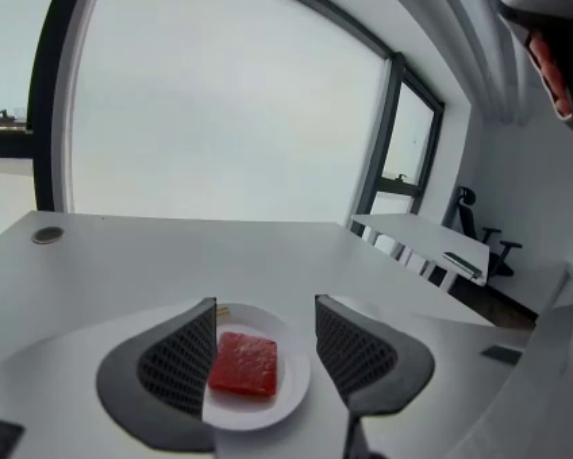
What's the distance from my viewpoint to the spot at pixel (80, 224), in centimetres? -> 32.0 cm
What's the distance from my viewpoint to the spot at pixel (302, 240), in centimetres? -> 55.0 cm
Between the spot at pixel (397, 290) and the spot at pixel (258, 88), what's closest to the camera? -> the spot at pixel (397, 290)
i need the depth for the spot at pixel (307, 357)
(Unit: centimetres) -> 22.6 cm
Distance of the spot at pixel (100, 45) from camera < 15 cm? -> nope
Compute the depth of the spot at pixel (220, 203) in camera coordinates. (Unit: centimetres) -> 87.5 cm
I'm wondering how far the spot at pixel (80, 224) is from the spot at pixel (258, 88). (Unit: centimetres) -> 79.9 cm
